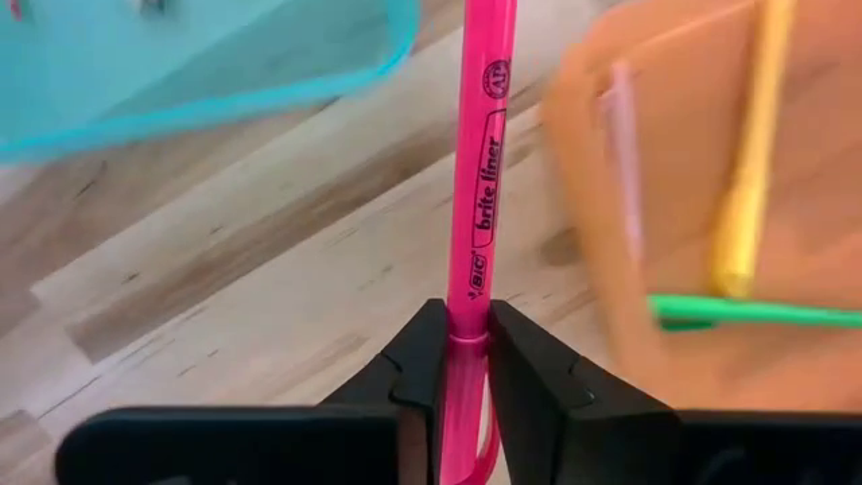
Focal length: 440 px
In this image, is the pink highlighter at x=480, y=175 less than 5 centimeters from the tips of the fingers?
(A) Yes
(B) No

(A)

